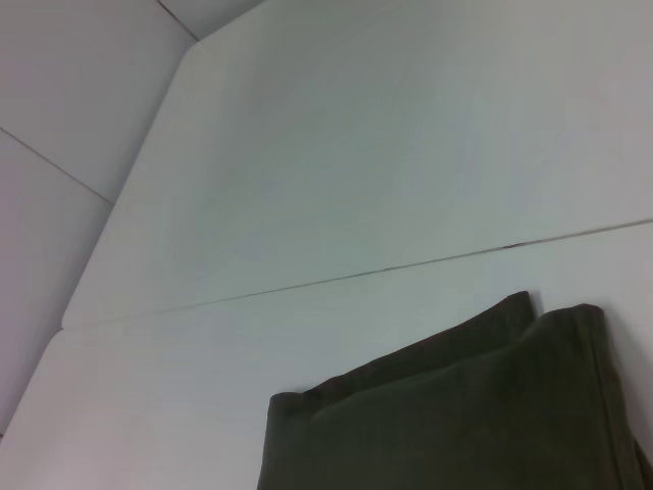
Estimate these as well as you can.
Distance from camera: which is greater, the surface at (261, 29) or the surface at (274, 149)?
the surface at (261, 29)
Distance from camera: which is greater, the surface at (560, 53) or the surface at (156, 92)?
the surface at (156, 92)
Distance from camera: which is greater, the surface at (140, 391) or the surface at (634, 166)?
the surface at (140, 391)
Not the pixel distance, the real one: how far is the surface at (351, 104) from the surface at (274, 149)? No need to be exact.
~12 cm
